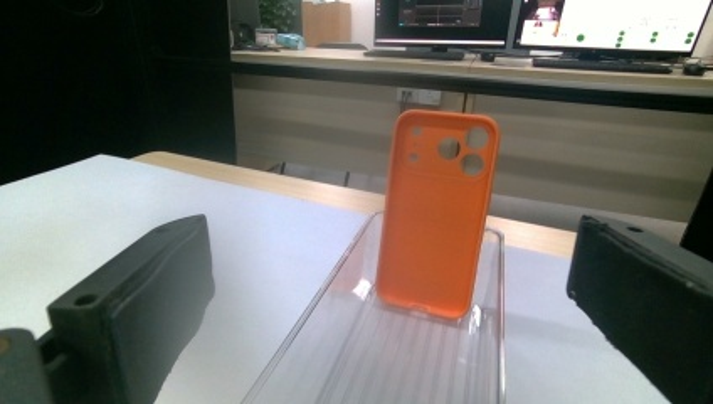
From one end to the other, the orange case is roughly 6.1 inches.
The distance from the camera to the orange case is 10.9 inches.
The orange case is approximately 3.0 inches in width.
